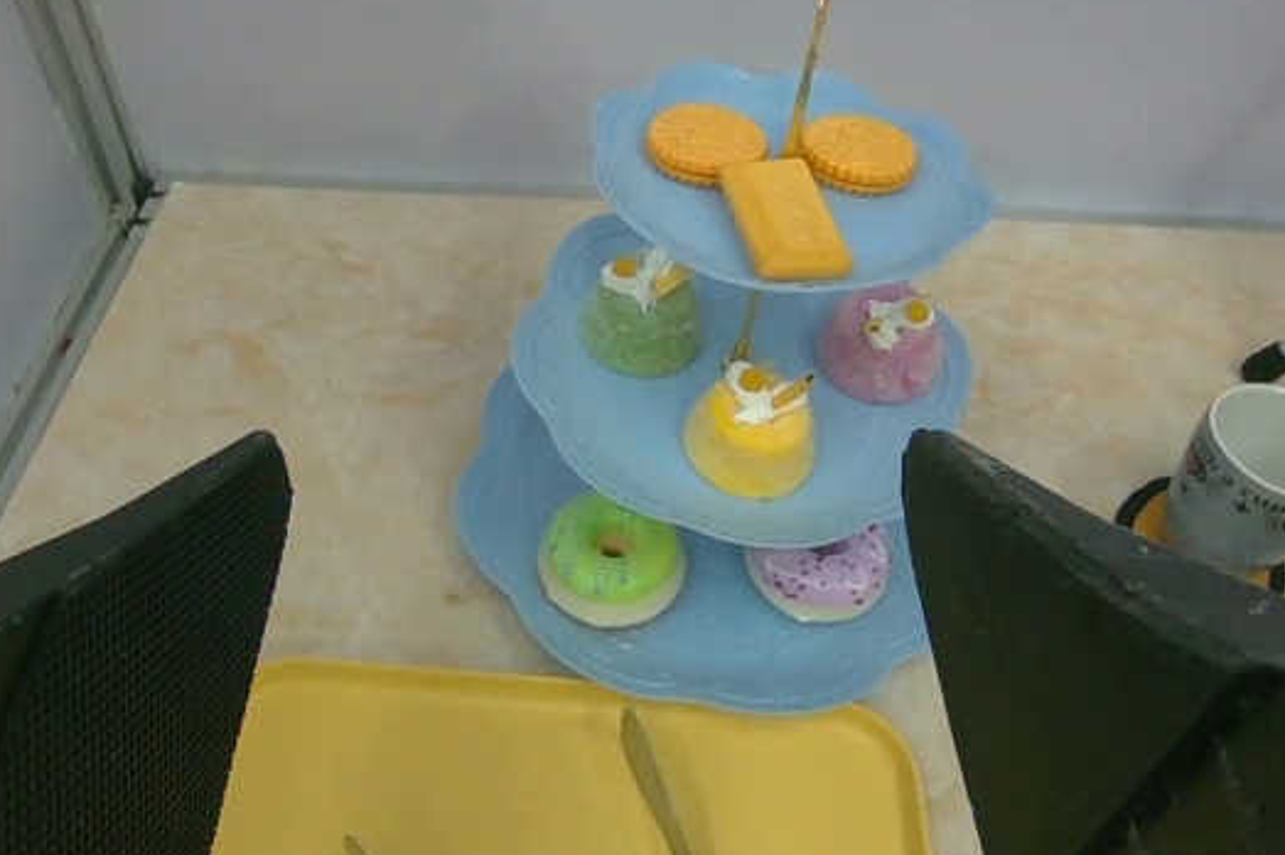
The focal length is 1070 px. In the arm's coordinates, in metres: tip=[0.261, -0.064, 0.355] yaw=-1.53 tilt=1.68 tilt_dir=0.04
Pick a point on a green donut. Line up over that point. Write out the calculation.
Green donut: at (610, 551)
Spot straight below the gripper: below the image
Gap right in the image ~ 0.016 m
Gap up in the image ~ 0.195 m
Image right, in the arm's axes = (cos(yaw), sin(yaw)) = (cos(-1.53), sin(-1.53)) = (0.041, -0.999)
Image up, in the arm's axes = (-sin(yaw), cos(yaw)) = (0.999, 0.041)
Move = gap right * image right + gap up * image up = 0.016 * (0.041, -0.999) + 0.195 * (0.999, 0.041) = (0.195, -0.008) m
Target = tip + move = (0.261, -0.064) + (0.195, -0.008) = (0.456, -0.072) m
Length of the move = sqrt(0.195**2 + (-0.008)**2) = 0.195 m
Lined up already (within 0.02 m)? 0.195 >= 0.02, so no
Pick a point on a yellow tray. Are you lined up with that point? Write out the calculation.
Yellow tray: at (450, 762)
Spot straight below the gripper: below the image
Gap right in the image ~ -0.052 m
Gap up in the image ~ 0.104 m
Image right, in the arm's axes = (cos(yaw), sin(yaw)) = (cos(-1.53), sin(-1.53)) = (0.041, -0.999)
Image up, in the arm's axes = (-sin(yaw), cos(yaw)) = (0.999, 0.041)
Move = gap right * image right + gap up * image up = -0.052 * (0.041, -0.999) + 0.104 * (0.999, 0.041) = (0.102, 0.056) m
Target = tip + move = (0.261, -0.064) + (0.102, 0.056) = (0.363, -0.008) m
Length of the move = sqrt(0.102**2 + 0.056**2) = 0.116 m
Lined up (within 0.02 m)? 0.116 >= 0.02, so no
